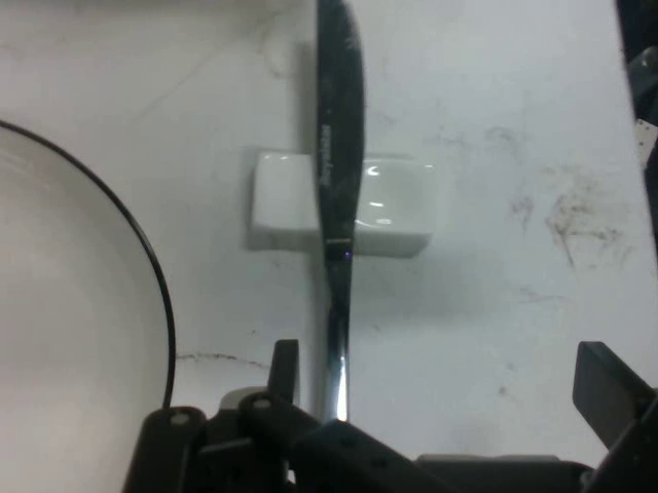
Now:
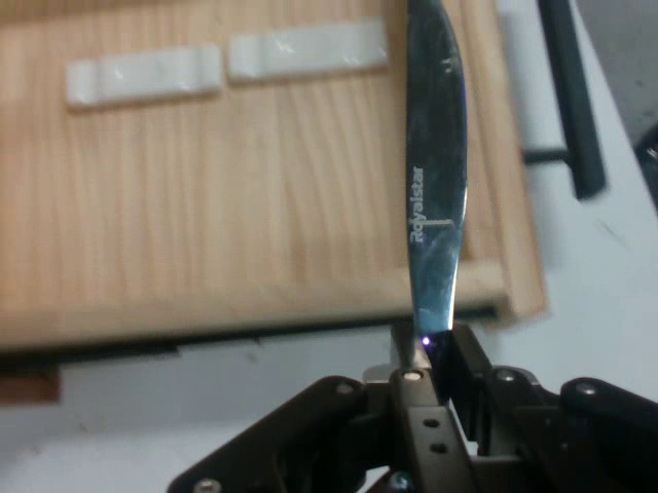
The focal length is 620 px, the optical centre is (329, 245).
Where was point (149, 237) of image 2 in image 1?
out of view
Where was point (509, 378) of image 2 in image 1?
on the gripper
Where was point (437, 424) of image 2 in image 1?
on the gripper
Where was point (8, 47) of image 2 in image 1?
out of view
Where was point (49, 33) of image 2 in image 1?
out of view
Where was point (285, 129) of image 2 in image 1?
out of view
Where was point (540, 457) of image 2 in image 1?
on the gripper
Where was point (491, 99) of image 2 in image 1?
out of view
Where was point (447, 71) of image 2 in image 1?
moved
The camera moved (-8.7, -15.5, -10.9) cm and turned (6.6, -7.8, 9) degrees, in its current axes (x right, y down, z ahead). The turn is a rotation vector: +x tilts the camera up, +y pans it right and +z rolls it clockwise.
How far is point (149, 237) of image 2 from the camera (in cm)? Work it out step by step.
Match in image 1: out of view, so can't triangulate
Estimated depth ≈ 42.6 cm
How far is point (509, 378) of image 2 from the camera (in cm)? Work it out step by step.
Match in image 1: it moves with the camera, so can't triangulate
Estimated depth ≈ 13.7 cm
